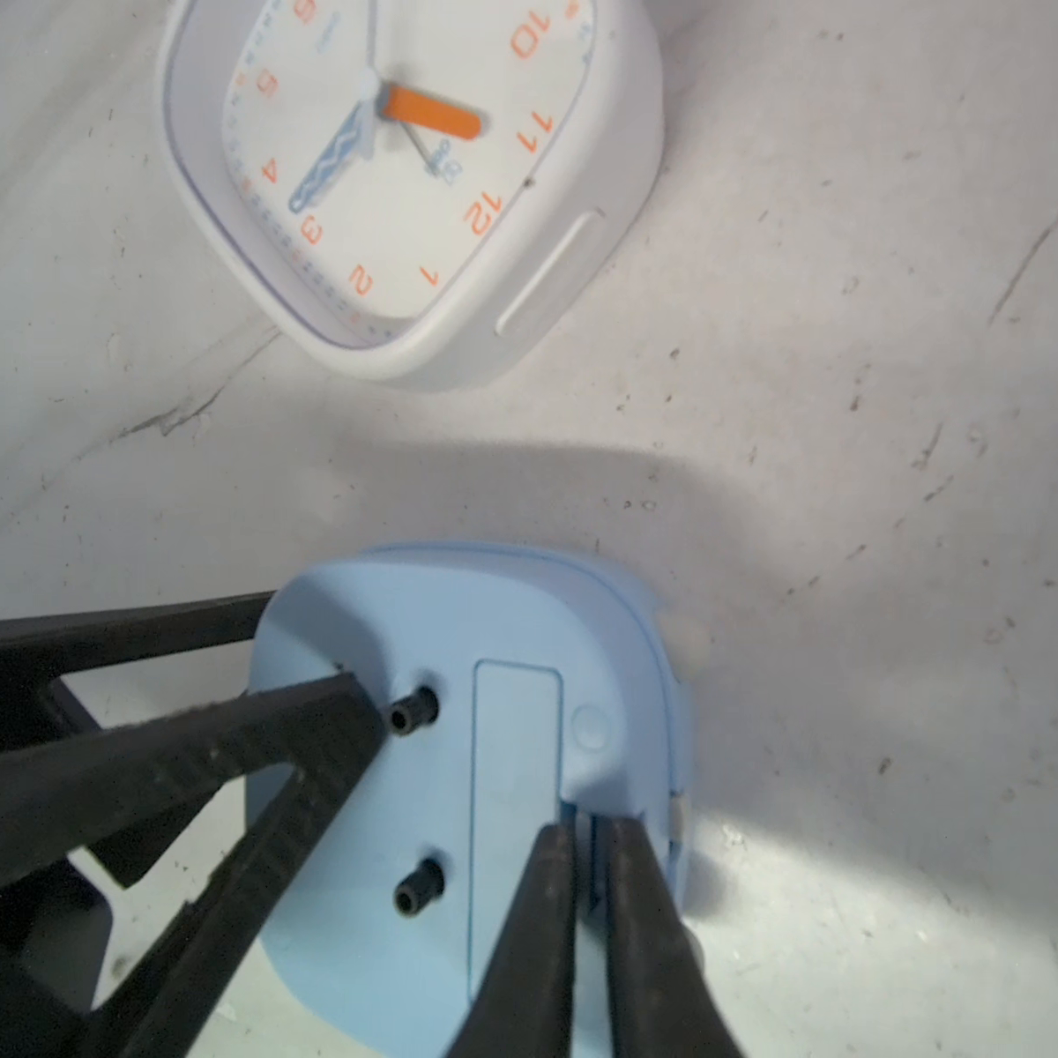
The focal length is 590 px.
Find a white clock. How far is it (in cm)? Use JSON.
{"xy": [413, 152], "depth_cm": 11.9}
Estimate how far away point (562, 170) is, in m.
0.100
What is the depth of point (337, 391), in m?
0.167
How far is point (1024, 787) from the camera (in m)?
0.106
